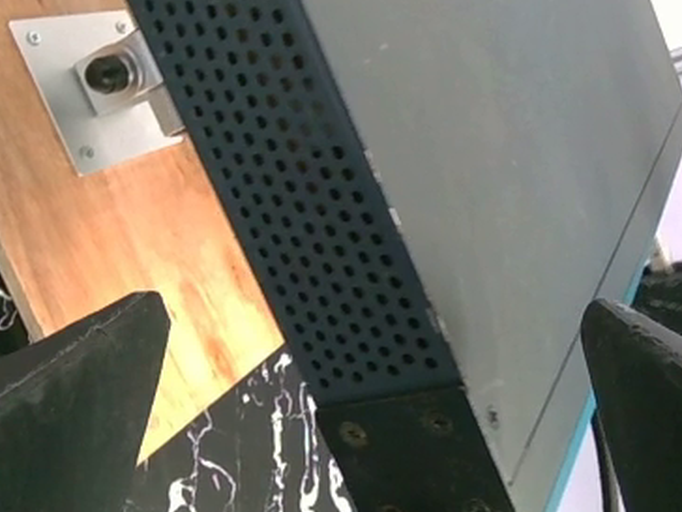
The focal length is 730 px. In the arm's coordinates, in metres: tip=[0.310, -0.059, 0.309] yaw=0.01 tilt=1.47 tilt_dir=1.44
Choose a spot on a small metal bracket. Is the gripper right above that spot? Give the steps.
Small metal bracket: pixel (102, 87)
Spot straight below the gripper: left of the picture
Offset right in the picture: about 0.069 m
Offset up in the picture: about 0.228 m
Picture right, in the arm's axes = (cos(yaw), sin(yaw)) = (cos(0.01), sin(0.01)) = (1.000, 0.010)
Picture up, in the arm's axes = (-sin(yaw), cos(yaw)) = (-0.010, 1.000)
Move = offset right * picture right + offset up * picture up = 0.069 * (1.000, 0.010) + 0.228 * (-0.010, 1.000) = (0.067, 0.229) m
New position = tip + move = (0.310, -0.059) + (0.067, 0.229) = (0.377, 0.170) m
Length of the move = sqrt(0.067^2 + 0.229^2) = 0.239 m
Lined up (within 0.02 m)? 0.239 >= 0.02, so no
